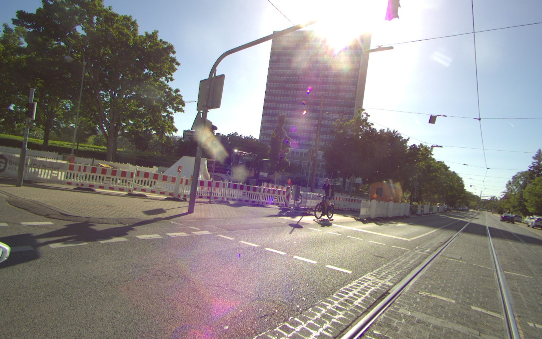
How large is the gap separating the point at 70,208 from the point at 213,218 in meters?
3.85

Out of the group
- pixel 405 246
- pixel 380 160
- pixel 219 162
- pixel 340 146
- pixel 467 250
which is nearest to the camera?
pixel 405 246

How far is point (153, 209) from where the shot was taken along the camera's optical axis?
8860 mm

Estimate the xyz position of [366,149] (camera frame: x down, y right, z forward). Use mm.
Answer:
(-2879, 10184, 30175)

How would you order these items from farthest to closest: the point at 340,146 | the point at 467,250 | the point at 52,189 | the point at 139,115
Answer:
the point at 340,146 → the point at 139,115 → the point at 52,189 → the point at 467,250

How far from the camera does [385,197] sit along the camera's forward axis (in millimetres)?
29293

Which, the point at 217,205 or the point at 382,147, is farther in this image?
the point at 382,147

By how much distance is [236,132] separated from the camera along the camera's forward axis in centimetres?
5771

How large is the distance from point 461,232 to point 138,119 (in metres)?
23.4

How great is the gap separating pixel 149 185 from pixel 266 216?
496 inches

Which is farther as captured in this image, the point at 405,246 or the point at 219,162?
the point at 219,162

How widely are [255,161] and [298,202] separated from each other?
952 centimetres

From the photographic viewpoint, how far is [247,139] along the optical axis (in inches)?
2166

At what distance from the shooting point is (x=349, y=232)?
10.1 meters

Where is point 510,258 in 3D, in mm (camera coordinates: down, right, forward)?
(2651, 8080, 9455)

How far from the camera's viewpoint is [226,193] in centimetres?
1625

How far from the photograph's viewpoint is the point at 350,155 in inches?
1211

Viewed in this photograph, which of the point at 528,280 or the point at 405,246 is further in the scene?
the point at 405,246

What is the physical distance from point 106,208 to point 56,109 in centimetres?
3098

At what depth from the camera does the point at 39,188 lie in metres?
10.4

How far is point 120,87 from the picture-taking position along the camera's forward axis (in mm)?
22897

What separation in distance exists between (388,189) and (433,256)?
22.5 m

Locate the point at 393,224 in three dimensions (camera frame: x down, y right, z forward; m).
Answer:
(2.55, 6.85, 15.75)
